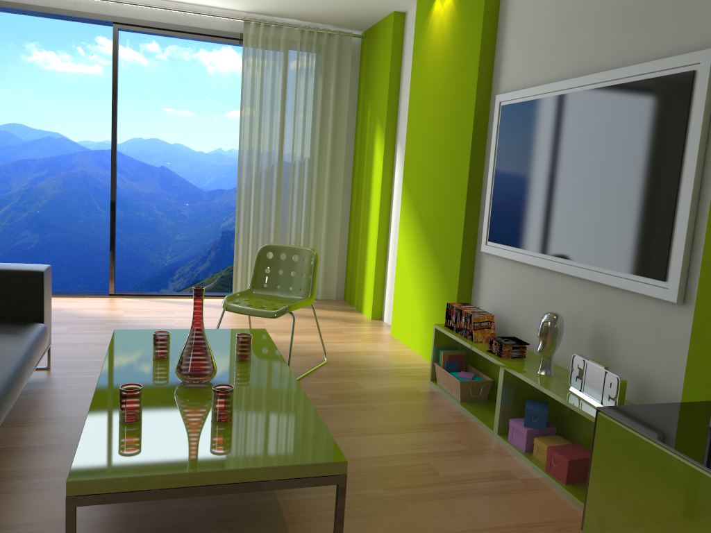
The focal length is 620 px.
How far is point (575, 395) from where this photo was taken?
261cm

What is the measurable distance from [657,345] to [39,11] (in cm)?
529

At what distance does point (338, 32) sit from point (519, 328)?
3615 mm

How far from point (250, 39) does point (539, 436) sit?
4297 millimetres

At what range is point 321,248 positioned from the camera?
6.05 m

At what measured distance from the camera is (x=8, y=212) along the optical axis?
34.6ft

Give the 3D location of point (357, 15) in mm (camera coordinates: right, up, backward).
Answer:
(21, 2179, -5346)

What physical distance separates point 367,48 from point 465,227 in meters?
2.71

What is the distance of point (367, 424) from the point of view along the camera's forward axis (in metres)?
3.12

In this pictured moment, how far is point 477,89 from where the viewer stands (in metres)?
3.73

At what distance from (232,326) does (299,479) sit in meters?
3.13

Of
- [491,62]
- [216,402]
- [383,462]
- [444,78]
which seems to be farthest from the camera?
[444,78]

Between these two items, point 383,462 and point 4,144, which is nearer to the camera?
point 383,462

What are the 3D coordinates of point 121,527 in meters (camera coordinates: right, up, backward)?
(-0.79, -0.89, -2.09)

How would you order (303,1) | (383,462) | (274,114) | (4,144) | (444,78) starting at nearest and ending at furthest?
(383,462) < (444,78) < (303,1) < (274,114) < (4,144)

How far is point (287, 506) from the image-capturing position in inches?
90.1

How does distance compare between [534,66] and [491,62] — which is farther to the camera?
[491,62]

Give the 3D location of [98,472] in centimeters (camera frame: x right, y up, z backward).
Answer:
(-73, -59, -175)

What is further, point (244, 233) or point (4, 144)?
point (4, 144)

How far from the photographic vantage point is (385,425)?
3.12 metres

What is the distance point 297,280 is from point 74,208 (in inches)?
333

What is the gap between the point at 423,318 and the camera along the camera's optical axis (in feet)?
14.4

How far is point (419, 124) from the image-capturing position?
4551mm
